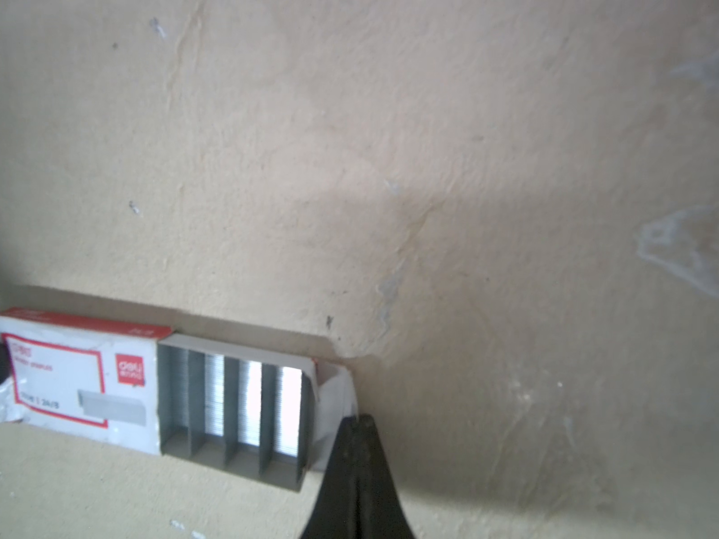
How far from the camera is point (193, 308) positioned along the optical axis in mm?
104

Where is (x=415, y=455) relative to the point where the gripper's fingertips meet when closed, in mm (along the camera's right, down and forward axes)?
(20, 7, 4)

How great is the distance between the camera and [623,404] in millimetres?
86

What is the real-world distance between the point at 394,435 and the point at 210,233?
0.086 meters

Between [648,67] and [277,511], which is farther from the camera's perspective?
[277,511]

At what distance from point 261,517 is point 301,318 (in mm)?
74

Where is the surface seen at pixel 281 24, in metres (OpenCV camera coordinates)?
(-0.022, -0.066, 0.086)

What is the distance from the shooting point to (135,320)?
0.357ft

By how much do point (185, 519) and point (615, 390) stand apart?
15.5cm

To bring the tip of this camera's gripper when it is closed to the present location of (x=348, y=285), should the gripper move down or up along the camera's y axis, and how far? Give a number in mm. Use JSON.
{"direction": "up", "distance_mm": 45}

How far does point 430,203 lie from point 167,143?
85 mm

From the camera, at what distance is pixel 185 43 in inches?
3.58

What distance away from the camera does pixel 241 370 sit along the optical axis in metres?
0.100

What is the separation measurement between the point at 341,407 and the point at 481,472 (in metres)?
0.048

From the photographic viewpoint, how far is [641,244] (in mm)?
79

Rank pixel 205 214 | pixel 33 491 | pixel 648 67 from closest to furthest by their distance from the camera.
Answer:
pixel 648 67, pixel 205 214, pixel 33 491

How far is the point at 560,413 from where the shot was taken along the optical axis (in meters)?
0.089

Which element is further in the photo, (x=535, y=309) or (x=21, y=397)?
(x=21, y=397)

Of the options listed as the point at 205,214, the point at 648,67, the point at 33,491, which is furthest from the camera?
the point at 33,491

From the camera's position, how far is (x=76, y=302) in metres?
0.112

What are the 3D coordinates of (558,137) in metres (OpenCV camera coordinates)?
(0.052, -0.032, 0.079)

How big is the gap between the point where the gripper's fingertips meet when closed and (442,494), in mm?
35

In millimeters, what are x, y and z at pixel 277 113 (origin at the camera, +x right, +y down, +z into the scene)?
(-24, -43, 90)

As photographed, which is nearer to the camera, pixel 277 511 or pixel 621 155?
pixel 621 155

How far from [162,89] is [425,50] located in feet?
0.266

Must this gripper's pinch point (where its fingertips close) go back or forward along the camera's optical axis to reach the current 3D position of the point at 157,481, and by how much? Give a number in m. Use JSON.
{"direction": "forward", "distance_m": 0.024}

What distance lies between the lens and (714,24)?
0.070 m
